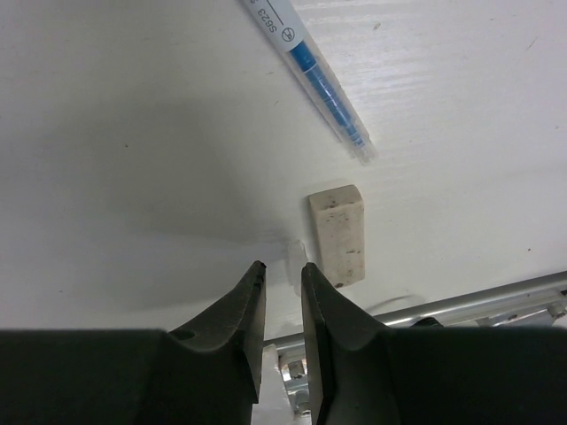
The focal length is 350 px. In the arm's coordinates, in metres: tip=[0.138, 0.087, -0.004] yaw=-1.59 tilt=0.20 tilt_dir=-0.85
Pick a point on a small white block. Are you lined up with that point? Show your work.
Small white block: at (337, 208)
Where the gripper would land: (278, 243)
Gap right in the picture ≈ 0.024 m
Gap up in the picture ≈ 0.025 m
Picture right, in the arm's axes = (cos(yaw), sin(yaw)) = (cos(-1.59), sin(-1.59)) = (-0.019, -1.000)
Picture up, in the arm's axes = (-sin(yaw), cos(yaw)) = (1.000, -0.019)
Move = gap right · picture right + gap up · picture up = 0.024 · (-0.019, -1.000) + 0.025 · (1.000, -0.019) = (0.025, -0.024) m
New position = tip + move = (0.138, 0.087) + (0.025, -0.024) = (0.163, 0.063) m
Distance to move = √(0.025² + (-0.024)²) = 0.035 m
Lined up (within 0.02 m)? 0.035 ≥ 0.02, so no
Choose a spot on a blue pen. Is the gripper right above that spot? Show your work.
Blue pen: at (276, 17)
Where the gripper would land: (278, 243)
Gap right in the picture ≈ 0.001 m
Gap up in the picture ≈ 0.094 m
Picture right, in the arm's axes = (cos(yaw), sin(yaw)) = (cos(-1.59), sin(-1.59)) = (-0.019, -1.000)
Picture up, in the arm's axes = (-sin(yaw), cos(yaw)) = (1.000, -0.019)
Move = gap right · picture right + gap up · picture up = 0.001 · (-0.019, -1.000) + 0.094 · (1.000, -0.019) = (0.094, -0.003) m
New position = tip + move = (0.138, 0.087) + (0.094, -0.003) = (0.232, 0.084) m
Distance to move = √(0.094² + (-0.003)²) = 0.094 m
Lined up (within 0.02 m)? 0.094 ≥ 0.02, so no
